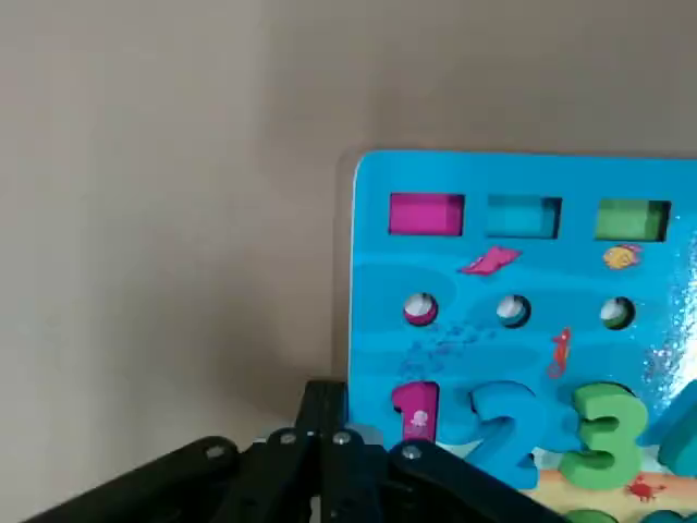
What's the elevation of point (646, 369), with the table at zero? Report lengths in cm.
1.5 cm

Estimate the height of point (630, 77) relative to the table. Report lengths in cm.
0.0 cm

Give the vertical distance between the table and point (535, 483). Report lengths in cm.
1.9 cm

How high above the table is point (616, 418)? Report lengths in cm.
2.1 cm

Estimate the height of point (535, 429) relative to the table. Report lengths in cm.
1.9 cm

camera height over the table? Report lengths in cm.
14.6 cm

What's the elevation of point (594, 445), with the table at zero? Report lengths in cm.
2.1 cm

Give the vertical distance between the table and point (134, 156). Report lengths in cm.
0.0 cm

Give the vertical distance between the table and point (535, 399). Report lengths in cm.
1.8 cm

